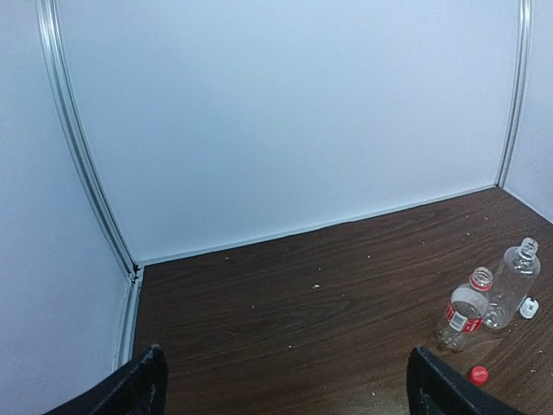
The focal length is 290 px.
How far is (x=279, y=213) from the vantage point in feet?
2.248

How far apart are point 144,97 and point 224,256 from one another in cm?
37.8

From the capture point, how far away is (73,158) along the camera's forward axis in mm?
462

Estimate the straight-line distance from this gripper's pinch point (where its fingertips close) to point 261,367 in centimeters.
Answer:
36.2

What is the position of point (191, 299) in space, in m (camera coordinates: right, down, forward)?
(-0.182, 0.163, 0.535)

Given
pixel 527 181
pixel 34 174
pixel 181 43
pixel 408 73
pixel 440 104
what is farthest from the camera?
pixel 527 181

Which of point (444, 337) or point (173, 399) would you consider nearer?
point (173, 399)

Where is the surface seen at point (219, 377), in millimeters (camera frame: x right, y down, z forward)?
(-100, 248, 393)

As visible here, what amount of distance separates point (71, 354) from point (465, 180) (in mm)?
1055

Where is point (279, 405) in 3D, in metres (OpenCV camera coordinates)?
(-0.007, 0.266, 0.350)

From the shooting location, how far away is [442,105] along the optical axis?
2.116 ft

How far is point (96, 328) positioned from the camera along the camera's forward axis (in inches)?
16.26

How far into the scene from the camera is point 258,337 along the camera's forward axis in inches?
17.87

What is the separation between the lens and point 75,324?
354mm

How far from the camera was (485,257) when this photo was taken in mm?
549

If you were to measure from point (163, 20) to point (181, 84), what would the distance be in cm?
13.2

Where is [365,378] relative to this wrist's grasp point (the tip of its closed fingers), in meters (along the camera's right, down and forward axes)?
(0.118, 0.186, 0.280)

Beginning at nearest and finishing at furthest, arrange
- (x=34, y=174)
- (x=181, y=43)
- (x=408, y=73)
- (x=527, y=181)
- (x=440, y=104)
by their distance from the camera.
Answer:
1. (x=34, y=174)
2. (x=181, y=43)
3. (x=408, y=73)
4. (x=440, y=104)
5. (x=527, y=181)

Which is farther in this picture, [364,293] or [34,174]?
[364,293]

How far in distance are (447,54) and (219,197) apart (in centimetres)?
66.2

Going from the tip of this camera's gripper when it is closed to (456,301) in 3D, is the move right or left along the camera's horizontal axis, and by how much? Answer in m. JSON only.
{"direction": "right", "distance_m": 0.239}

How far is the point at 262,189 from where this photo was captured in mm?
642

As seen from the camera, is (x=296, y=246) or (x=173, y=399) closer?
(x=173, y=399)

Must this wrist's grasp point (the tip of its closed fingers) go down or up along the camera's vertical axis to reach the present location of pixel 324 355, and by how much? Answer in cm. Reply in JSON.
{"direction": "down", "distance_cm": 16.4}

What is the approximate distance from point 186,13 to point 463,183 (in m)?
0.877

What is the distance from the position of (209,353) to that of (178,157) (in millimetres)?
378

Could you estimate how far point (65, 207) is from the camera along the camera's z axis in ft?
1.352
